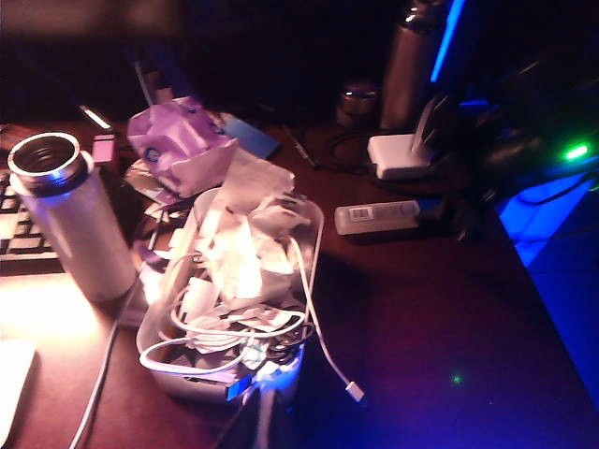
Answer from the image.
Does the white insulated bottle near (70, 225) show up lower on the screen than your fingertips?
no

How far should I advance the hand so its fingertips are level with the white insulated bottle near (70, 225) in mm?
281 mm

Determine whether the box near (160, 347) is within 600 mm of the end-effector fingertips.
yes

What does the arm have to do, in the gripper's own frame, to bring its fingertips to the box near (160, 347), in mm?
left: 130 mm; down: 213 mm; forward: 227 mm

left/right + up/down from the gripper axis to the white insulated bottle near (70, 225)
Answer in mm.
left: 214 mm; down: 114 mm

